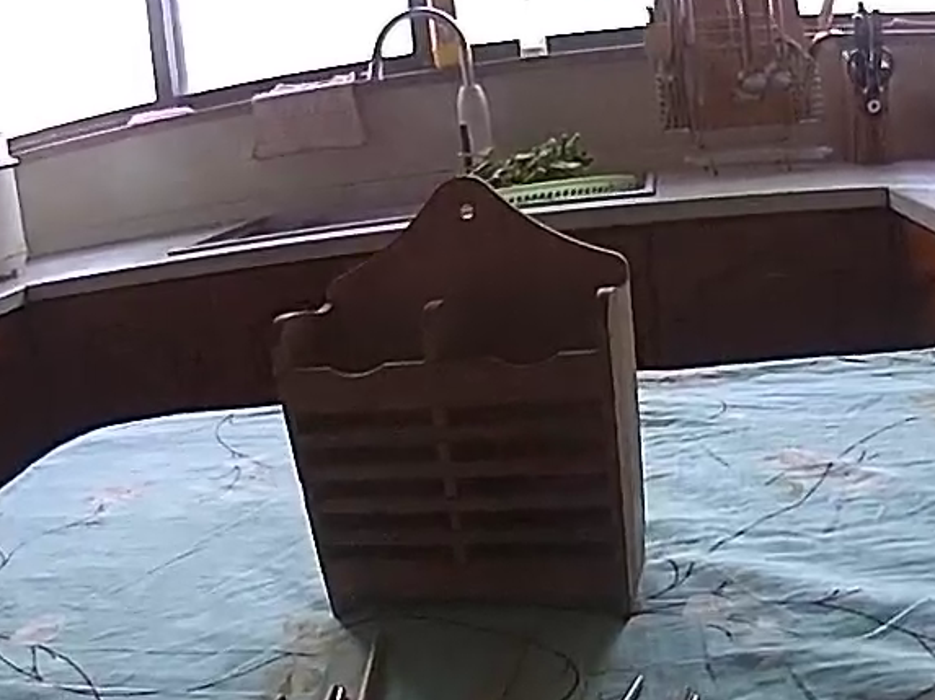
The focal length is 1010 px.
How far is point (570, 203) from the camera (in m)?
1.358
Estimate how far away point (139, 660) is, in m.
0.392
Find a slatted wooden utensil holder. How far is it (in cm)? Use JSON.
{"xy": [460, 384], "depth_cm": 37.6}
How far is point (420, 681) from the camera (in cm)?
36.4
